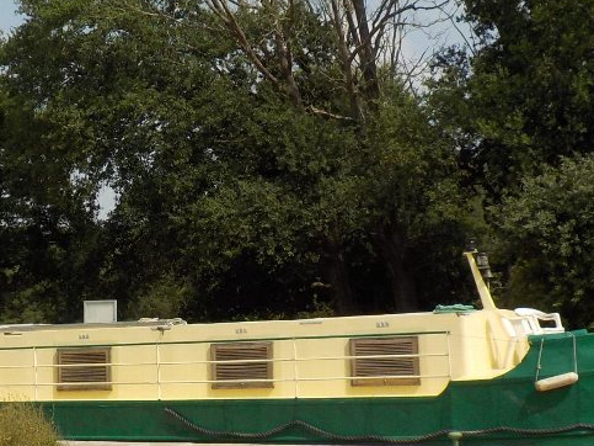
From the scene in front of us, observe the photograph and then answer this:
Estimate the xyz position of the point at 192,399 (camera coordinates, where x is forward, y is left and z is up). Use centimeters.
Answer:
(1297, 127, -214)

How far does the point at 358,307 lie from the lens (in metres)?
22.6

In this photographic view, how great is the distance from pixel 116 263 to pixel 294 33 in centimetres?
650

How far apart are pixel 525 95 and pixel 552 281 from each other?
4345 millimetres

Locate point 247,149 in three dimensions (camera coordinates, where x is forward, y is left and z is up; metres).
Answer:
(23.20, 1.07, 1.57)

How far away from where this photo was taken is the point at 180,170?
75.5 ft

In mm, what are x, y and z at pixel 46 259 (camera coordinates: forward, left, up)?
(25238, 5988, -866)

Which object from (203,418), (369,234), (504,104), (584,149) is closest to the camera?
(584,149)

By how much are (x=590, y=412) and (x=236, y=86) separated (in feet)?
49.9

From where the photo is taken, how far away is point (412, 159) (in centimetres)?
1892

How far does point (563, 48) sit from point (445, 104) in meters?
9.62

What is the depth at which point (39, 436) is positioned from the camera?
6564 mm

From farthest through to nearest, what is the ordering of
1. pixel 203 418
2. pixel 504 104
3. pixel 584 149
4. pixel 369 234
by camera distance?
1. pixel 369 234
2. pixel 203 418
3. pixel 504 104
4. pixel 584 149

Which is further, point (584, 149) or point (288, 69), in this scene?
point (288, 69)

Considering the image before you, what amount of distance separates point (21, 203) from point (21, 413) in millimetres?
19159

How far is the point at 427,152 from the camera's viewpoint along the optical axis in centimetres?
1849

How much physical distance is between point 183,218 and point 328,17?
5.43 m

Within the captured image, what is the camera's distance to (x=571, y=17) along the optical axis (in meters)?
7.03

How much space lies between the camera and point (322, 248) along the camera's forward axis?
22.3 metres

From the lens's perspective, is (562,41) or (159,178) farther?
(159,178)

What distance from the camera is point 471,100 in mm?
13662

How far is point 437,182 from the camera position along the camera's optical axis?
17963mm

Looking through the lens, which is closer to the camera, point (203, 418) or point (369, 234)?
point (203, 418)
